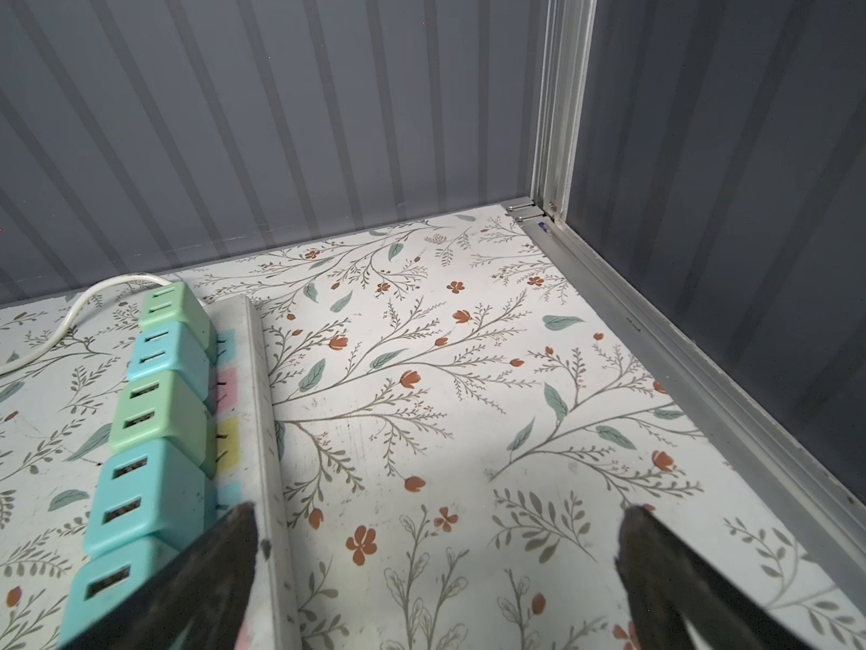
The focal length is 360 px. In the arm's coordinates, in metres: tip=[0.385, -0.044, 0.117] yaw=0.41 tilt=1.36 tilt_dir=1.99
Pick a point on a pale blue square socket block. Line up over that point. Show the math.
Pale blue square socket block: at (152, 488)
Going straight down, the gripper lands at: (451, 640)
Gap right in the picture ≈ -0.113 m
Gap up in the picture ≈ 0.032 m
Picture right, in the arm's axes = (cos(yaw), sin(yaw)) = (cos(0.41), sin(0.41)) = (0.917, 0.399)
Picture up, in the arm's axes = (-sin(yaw), cos(yaw)) = (-0.399, 0.917)
Move = gap right × picture right + gap up × picture up = -0.113 × (0.917, 0.399) + 0.032 × (-0.399, 0.917) = (-0.116, -0.016) m
Goal = tip + move = (0.385, -0.044) + (-0.116, -0.016) = (0.269, -0.060) m
Distance to move = √((-0.116)² + (-0.016)²) = 0.117 m
Already lined up (within 0.02 m)? 0.117 ≥ 0.02, so no
